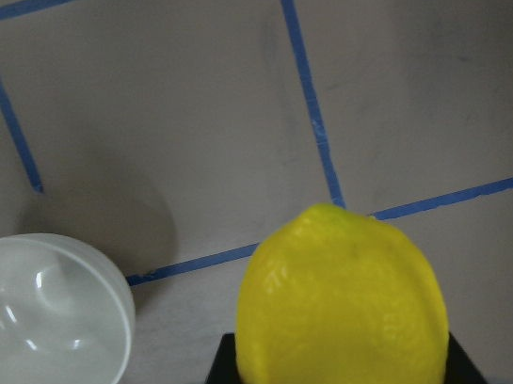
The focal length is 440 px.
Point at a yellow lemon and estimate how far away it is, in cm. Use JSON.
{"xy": [342, 321], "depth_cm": 12.9}
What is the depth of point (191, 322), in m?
0.405
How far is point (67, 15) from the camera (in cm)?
33.9
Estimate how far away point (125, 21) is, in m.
0.341
